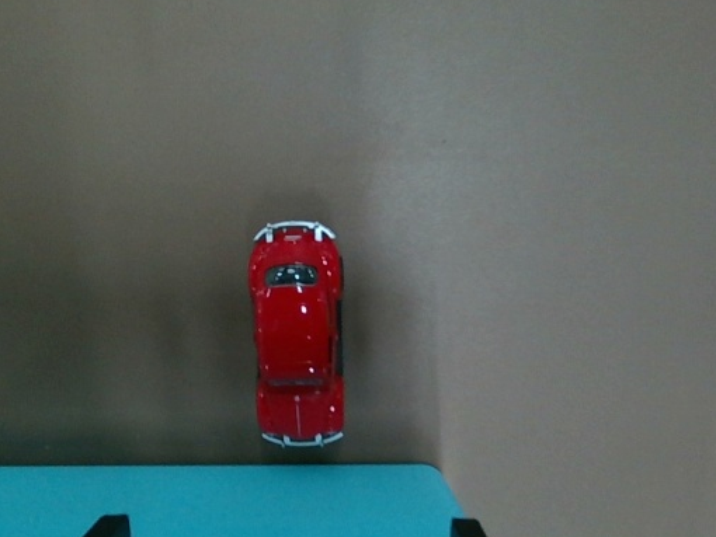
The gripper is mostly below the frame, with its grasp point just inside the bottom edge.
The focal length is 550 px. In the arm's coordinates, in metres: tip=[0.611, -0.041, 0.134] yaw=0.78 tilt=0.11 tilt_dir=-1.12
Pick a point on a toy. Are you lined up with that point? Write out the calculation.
Toy: at (295, 269)
Going straight down, the gripper lands at: (315, 408)
Gap right in the image ~ -0.008 m
Gap up in the image ~ 0.069 m
Image right, in the arm's axes = (cos(yaw), sin(yaw)) = (cos(0.78), sin(0.78)) = (0.711, 0.703)
Image up, in the arm's axes = (-sin(yaw), cos(yaw)) = (-0.703, 0.711)
Move = gap right * image right + gap up * image up = -0.008 * (0.711, 0.703) + 0.069 * (-0.703, 0.711) = (-0.054, 0.043) m
New position = tip + move = (0.611, -0.041) + (-0.054, 0.043) = (0.557, 0.002) m
Distance to move = sqrt((-0.054)**2 + 0.043**2) = 0.069 m
Lined up (within 0.02 m)? 0.069 >= 0.02, so no
